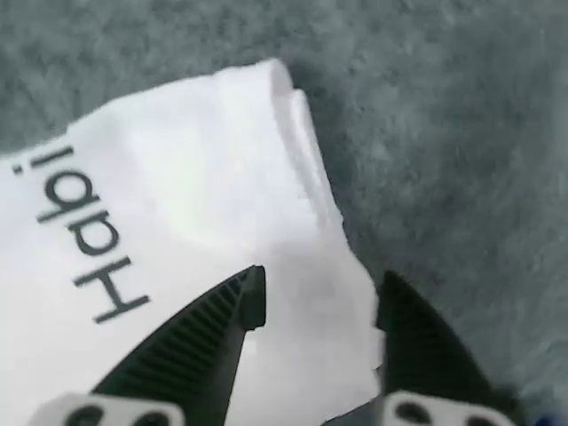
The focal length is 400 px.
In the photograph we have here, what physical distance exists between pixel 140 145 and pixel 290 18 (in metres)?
0.07

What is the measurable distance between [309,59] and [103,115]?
0.238ft

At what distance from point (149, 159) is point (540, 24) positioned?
0.16m

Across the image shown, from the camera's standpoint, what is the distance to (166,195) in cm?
13.9

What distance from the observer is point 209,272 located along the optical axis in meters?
0.15

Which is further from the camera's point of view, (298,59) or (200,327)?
(298,59)

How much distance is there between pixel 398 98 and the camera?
0.16 metres

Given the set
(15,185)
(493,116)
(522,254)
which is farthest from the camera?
(522,254)

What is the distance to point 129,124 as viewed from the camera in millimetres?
130

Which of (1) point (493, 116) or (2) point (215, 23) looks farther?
(1) point (493, 116)

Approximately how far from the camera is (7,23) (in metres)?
0.12

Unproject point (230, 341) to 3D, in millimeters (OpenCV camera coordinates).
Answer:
(-16, 32, 101)

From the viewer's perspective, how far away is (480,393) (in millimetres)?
80

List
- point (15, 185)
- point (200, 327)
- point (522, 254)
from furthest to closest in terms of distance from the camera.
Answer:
1. point (522, 254)
2. point (15, 185)
3. point (200, 327)

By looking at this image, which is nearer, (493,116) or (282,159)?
(282,159)

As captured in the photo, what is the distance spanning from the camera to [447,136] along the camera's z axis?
0.539ft

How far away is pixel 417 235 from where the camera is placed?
0.17 meters

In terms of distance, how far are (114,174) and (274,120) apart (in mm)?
56

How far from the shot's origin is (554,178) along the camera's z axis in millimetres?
181

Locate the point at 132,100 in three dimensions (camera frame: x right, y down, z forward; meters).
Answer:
(-0.052, -0.036, 0.129)

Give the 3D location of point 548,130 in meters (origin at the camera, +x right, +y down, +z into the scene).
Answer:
(0.110, -0.036, 0.174)

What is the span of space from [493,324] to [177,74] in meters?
0.18

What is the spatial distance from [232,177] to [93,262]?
2.19 inches
